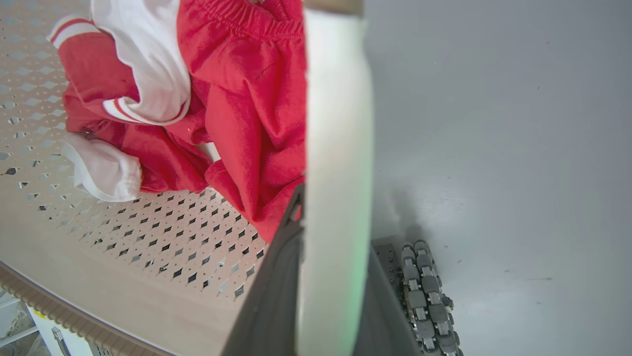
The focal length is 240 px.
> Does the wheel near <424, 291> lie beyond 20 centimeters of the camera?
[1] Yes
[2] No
1
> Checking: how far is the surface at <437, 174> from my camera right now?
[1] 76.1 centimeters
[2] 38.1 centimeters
2
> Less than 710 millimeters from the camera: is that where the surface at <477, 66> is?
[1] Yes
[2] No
1
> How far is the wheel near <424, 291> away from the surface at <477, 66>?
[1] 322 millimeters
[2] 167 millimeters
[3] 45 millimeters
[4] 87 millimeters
1
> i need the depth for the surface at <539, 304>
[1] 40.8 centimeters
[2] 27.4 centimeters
1
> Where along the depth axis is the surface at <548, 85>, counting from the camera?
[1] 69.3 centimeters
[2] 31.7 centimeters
2
